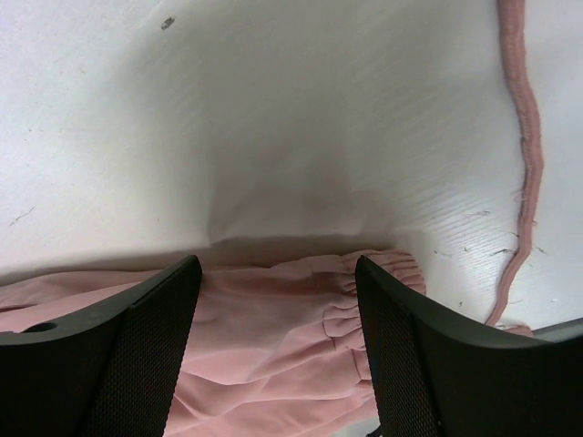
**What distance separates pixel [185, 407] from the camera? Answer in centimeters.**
Pixel [185, 407] sits about 19.0 cm away.

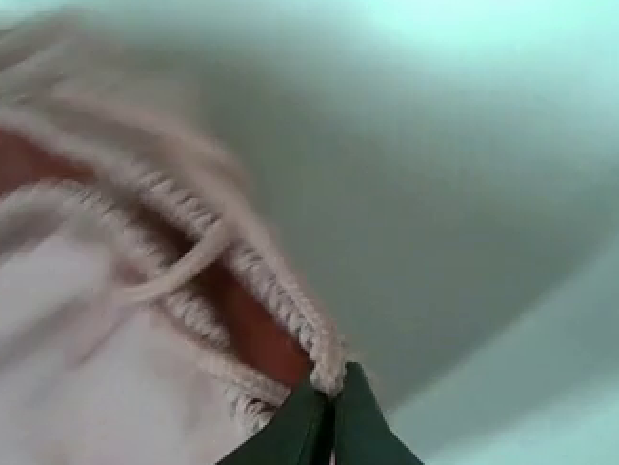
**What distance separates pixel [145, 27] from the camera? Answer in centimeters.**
Pixel [145, 27] sits about 40.3 cm away.

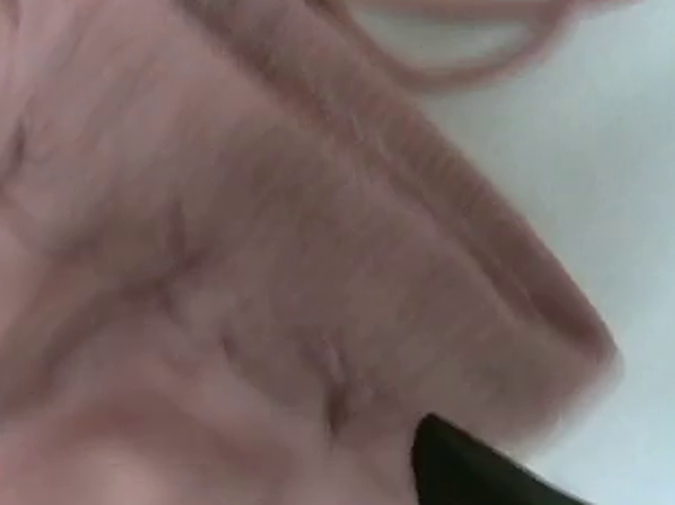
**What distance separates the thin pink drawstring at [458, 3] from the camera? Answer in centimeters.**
The thin pink drawstring at [458, 3] sits about 19.2 cm away.

